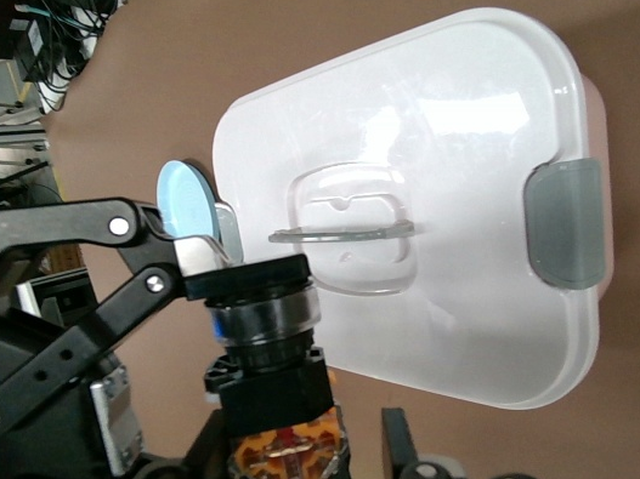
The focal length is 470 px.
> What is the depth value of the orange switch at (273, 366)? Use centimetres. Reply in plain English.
Somewhere near 14.0cm.
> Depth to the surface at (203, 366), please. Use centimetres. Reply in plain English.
About 94.0cm.
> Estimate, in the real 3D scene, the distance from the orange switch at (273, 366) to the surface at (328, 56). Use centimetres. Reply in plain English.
About 45.6cm.
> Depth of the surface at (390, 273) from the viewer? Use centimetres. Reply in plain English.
Roughly 33.0cm from the viewpoint.
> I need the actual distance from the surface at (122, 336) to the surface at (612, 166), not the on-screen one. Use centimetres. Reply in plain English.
The distance is about 35.4cm.
